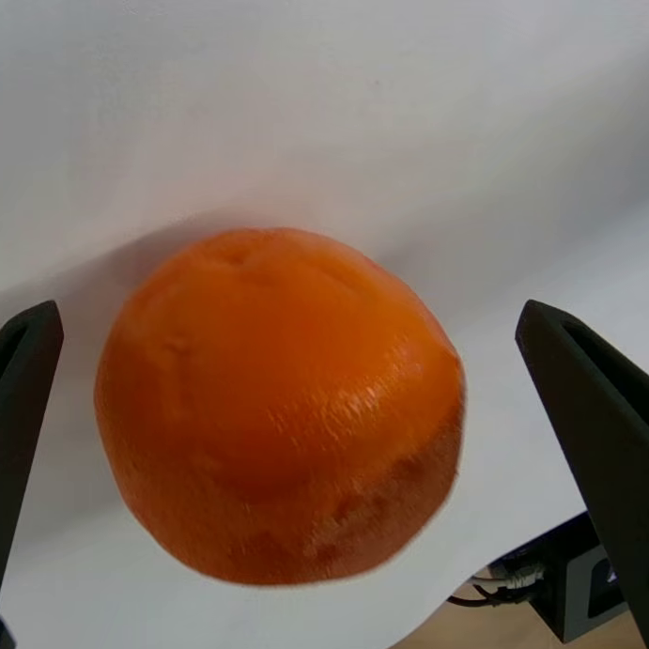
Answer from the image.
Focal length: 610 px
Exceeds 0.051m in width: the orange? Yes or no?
Yes.
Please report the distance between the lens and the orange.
Approx. 0.097m.
